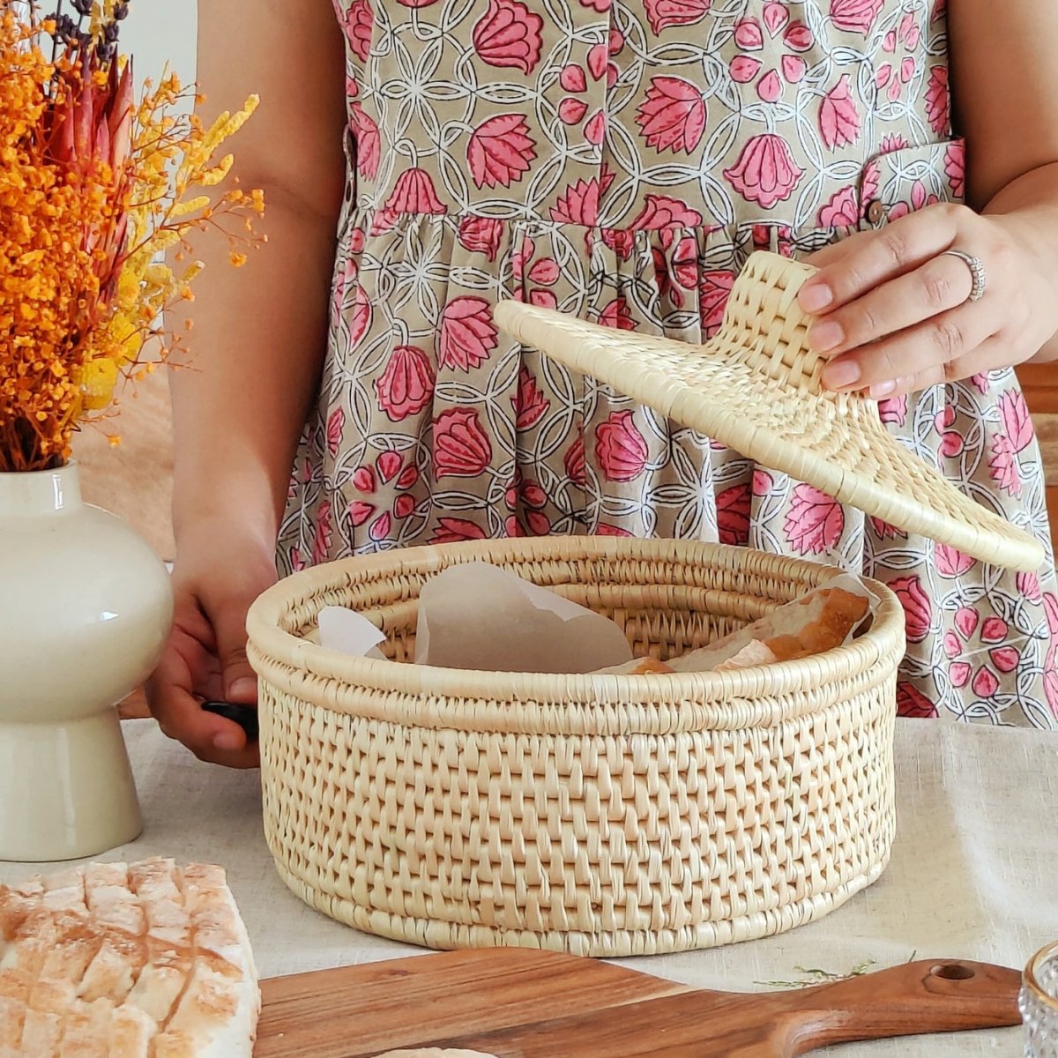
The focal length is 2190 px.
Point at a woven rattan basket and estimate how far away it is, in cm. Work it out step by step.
Position in the image: (577, 760)
Edge pixels: (264, 755), (889, 765)
Size in the image = √((889 − 264)² + (765 − 755)²) = 625 px
Actual size ≈ 25.0 cm
Distance = focal length × actual size / size in the image = 2190 × 25.0 / 625 = 87.6 cm
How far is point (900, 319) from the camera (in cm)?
96.9
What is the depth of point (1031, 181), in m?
1.180
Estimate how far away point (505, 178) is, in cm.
117.9
